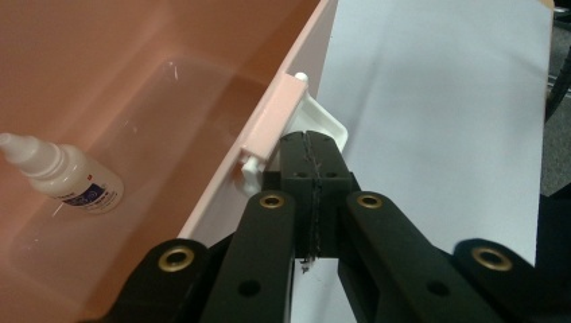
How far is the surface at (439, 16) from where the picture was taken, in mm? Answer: It's 304 millimeters away.
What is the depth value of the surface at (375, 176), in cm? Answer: I'd estimate 22.4 centimeters.
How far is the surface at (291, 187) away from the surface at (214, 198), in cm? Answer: Approximately 2.1 centimeters.
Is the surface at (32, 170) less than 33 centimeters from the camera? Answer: Yep.
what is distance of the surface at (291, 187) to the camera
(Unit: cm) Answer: Roughly 8.1 centimeters.
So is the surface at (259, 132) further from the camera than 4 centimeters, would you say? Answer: Yep.
